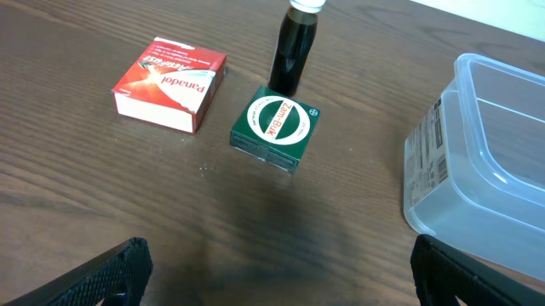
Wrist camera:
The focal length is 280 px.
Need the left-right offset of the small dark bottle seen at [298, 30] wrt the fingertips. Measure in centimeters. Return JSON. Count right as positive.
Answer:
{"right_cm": 2.1}
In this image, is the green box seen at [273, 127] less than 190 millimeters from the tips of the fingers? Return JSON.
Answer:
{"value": true}
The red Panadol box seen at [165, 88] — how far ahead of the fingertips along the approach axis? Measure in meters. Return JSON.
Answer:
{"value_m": 0.163}
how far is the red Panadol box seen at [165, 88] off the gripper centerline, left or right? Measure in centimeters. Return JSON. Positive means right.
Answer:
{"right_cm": -9.2}
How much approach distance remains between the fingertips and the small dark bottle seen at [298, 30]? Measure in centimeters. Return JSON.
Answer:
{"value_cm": 18.9}
